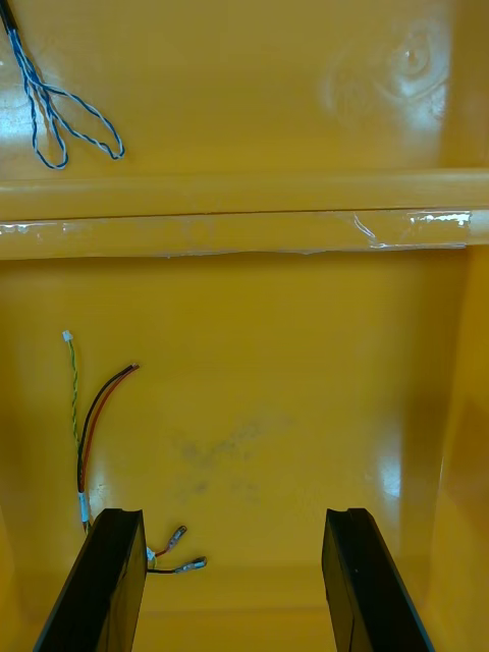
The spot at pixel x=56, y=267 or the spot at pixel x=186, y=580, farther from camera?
The spot at pixel x=186, y=580, I'd say.
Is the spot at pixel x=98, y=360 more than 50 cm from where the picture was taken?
No.
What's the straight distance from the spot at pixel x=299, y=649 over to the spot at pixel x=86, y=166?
They're about 34.4 cm apart.
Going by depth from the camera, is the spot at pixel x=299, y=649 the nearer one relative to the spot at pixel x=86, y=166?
No.
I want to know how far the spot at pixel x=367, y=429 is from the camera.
The depth is 26.0 cm.
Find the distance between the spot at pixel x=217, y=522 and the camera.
It's about 27.7 cm away.
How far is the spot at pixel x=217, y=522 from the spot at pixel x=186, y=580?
Approximately 5.6 cm.
